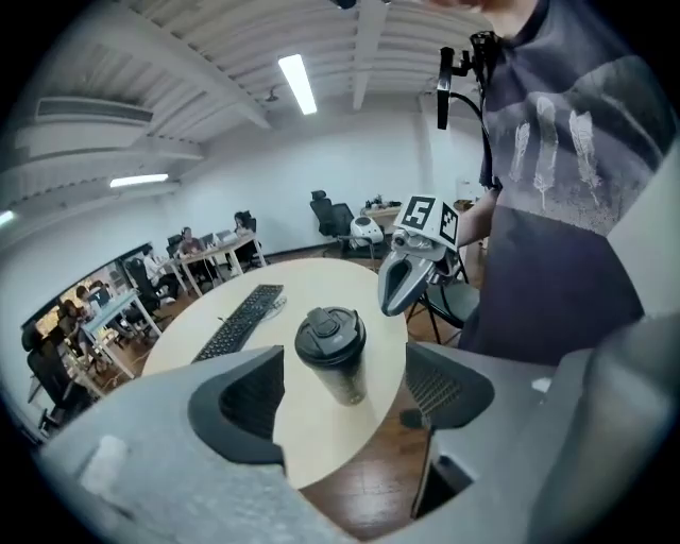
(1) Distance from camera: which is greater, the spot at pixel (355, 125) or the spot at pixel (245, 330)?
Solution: The spot at pixel (355, 125) lies farther out.
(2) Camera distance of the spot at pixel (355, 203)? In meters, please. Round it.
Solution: I'd estimate 2.9m.
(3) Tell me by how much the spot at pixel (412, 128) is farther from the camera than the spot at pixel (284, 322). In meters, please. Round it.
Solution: It's 1.9m deeper.
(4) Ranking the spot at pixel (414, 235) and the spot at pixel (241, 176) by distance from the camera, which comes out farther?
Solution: The spot at pixel (241, 176) is further away.
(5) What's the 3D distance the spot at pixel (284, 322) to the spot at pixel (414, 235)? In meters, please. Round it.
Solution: Somewhere around 0.4m.
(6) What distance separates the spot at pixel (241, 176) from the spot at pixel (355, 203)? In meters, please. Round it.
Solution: Just about 2.3m.
